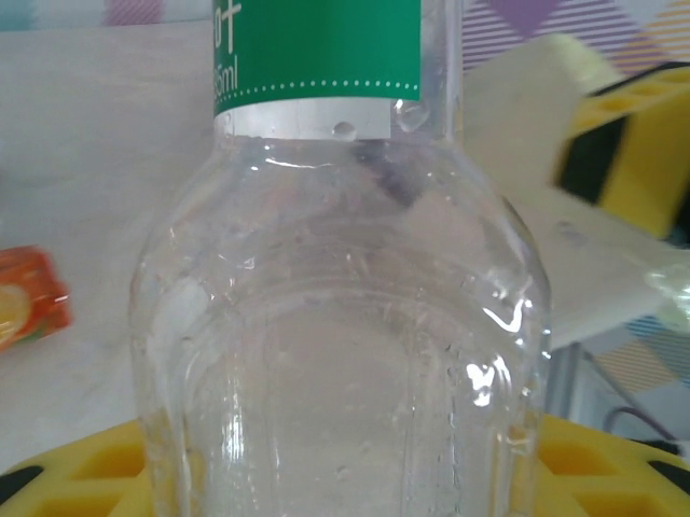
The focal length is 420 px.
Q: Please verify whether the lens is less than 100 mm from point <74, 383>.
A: Nope
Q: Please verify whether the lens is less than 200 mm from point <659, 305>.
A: Nope
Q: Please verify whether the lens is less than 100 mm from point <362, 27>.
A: Yep
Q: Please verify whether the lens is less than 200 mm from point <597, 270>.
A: Nope
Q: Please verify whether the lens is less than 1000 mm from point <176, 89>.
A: Yep
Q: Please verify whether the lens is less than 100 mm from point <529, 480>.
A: Yep
